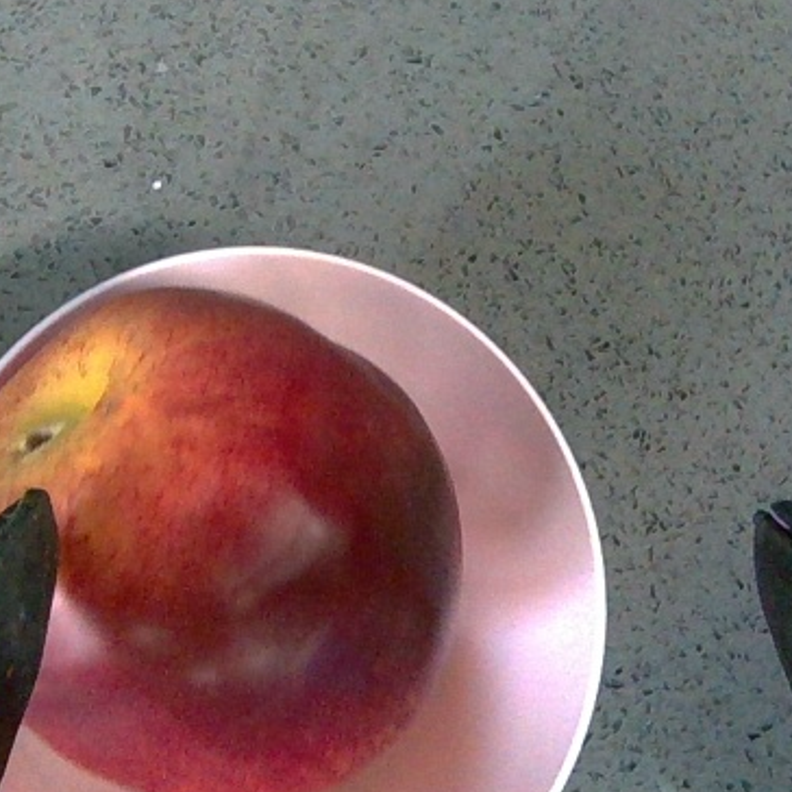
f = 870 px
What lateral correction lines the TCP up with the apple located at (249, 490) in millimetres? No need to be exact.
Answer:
left by 17 mm
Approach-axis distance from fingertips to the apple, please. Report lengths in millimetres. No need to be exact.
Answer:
5 mm
